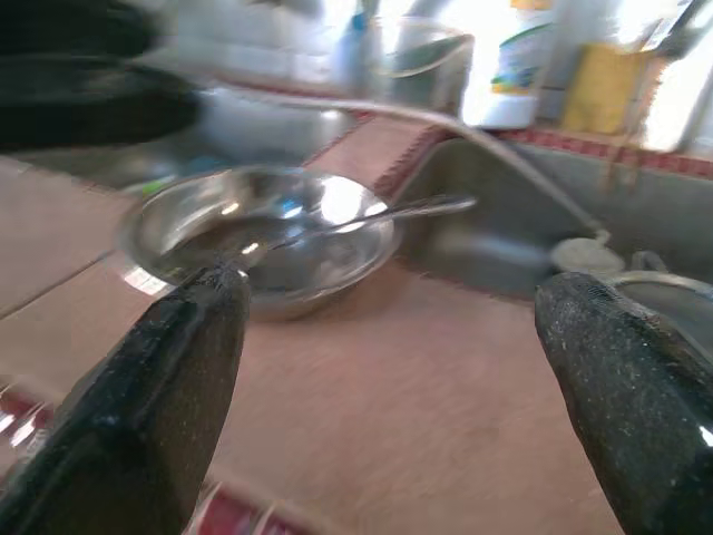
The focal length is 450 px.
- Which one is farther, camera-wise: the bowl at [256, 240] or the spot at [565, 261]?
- The spot at [565, 261] lies farther out.
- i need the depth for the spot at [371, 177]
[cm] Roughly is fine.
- The spot at [371, 177] sits about 37 centimeters away.
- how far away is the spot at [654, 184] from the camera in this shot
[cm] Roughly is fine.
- Estimated at 48 centimeters.
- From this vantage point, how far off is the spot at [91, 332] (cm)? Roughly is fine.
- Around 20 centimeters.
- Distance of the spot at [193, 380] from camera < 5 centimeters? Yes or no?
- No.
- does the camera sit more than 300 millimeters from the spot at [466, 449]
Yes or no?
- No.
